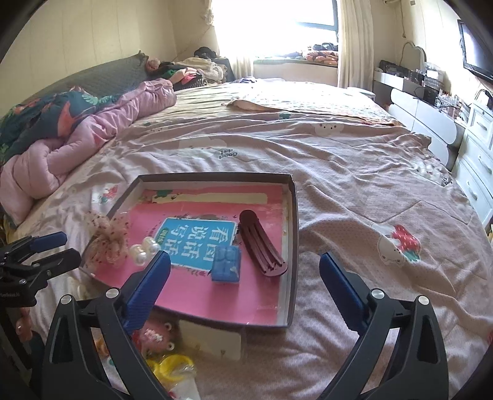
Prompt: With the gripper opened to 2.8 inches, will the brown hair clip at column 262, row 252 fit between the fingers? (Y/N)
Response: Y

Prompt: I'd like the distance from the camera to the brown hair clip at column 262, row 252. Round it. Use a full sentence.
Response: The distance between the lens and the brown hair clip at column 262, row 252 is 23 centimeters.

